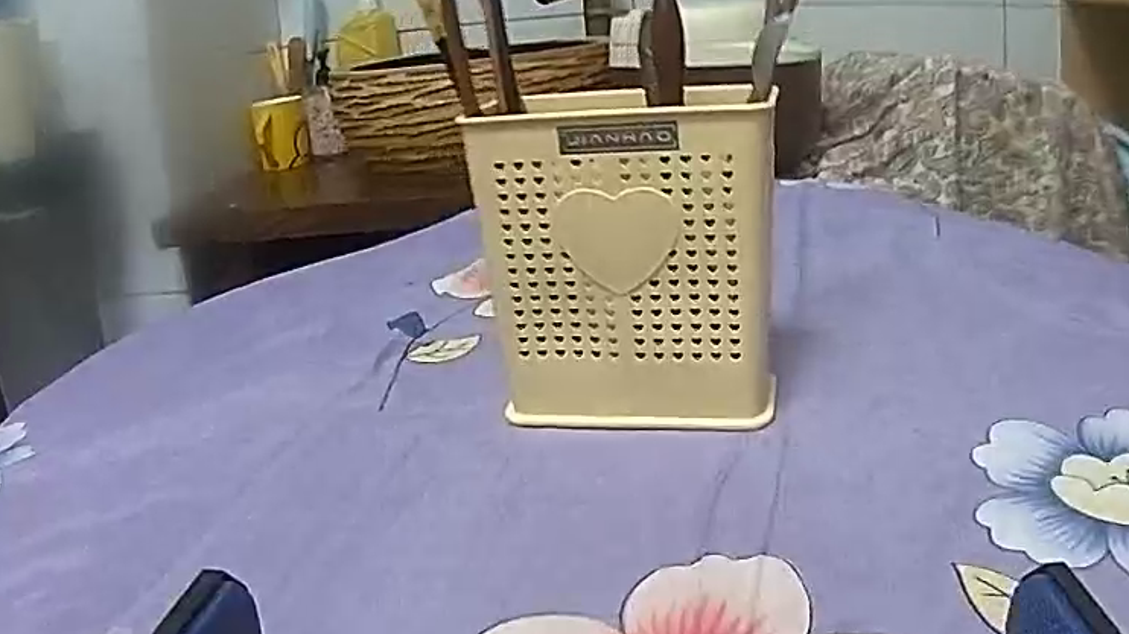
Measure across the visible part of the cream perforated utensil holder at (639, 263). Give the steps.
True size ≈ 13.0 cm
Opposite edges: (487, 256), (769, 256)
Apparent size = 769 − 487 = 282 px
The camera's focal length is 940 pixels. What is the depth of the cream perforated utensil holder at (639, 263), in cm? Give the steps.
Distance = focal length × true size ÷ apparent size = 940 × 13.0 ÷ 282 = 43.3 cm
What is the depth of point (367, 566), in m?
0.354
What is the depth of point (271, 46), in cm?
140.4
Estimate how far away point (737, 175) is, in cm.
40.0
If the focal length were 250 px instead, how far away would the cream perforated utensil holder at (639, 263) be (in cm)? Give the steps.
Distance = focal length × true size ÷ apparent size = 250 × 13.0 ÷ 282 = 11.5 cm
